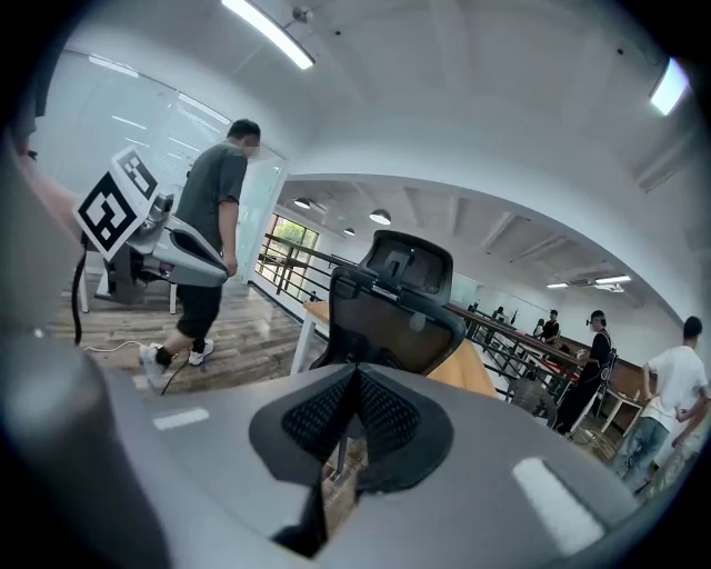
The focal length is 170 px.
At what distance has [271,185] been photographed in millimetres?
2371

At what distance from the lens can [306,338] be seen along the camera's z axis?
82.9cm

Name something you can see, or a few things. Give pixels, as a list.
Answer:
- chair (389, 317)

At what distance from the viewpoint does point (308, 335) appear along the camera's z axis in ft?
2.711
